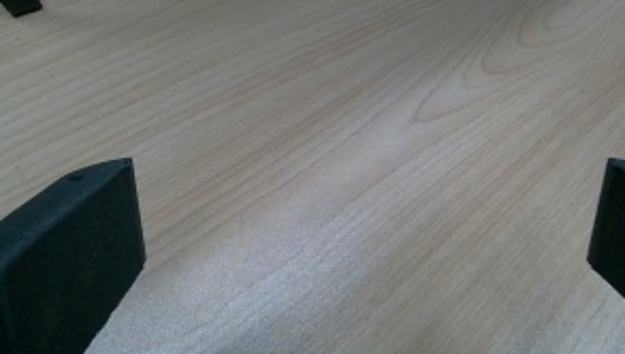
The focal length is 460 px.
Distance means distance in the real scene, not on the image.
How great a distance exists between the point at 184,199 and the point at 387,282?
6.1 centimetres

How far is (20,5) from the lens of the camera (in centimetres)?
18.3

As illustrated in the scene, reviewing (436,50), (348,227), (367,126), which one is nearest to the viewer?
(348,227)

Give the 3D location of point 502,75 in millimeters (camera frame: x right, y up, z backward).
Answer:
(73, 39, -176)

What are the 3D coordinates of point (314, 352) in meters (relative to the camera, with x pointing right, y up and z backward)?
(0.000, -0.041, -0.110)

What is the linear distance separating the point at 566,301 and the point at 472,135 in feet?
0.194

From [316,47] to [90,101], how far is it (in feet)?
0.279

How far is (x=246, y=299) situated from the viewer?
0.117 m

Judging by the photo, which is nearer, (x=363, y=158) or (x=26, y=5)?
(x=363, y=158)

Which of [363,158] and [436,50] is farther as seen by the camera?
[436,50]

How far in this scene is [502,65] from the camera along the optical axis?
0.180 m

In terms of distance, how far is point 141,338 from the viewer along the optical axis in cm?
11.1

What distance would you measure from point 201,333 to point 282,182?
0.049 m

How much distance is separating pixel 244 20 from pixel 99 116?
0.072 metres

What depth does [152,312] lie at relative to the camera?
11.4 cm

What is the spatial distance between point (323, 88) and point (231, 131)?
3.8 cm

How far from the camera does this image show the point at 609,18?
0.671 ft

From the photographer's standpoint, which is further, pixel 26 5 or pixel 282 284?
pixel 26 5

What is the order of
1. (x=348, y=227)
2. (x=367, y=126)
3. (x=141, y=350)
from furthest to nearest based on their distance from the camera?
(x=367, y=126)
(x=348, y=227)
(x=141, y=350)

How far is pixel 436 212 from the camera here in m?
0.136

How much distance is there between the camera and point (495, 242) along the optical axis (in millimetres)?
130

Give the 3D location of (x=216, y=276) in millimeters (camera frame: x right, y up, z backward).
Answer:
(-25, -25, -121)

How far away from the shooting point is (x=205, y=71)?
17.0 cm
